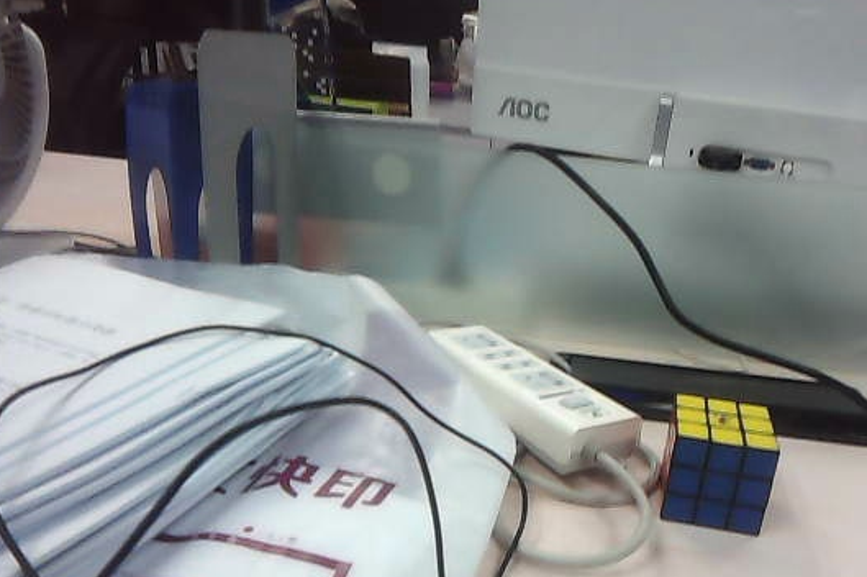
gripper aperture needed for the coloured puzzle cube at (x=721, y=449) in m? Number only. Answer: 0.060
For the log: distance between the white power strip at (x=558, y=417) and the coloured puzzle cube at (x=721, y=449) in m? Number only. Answer: 0.099
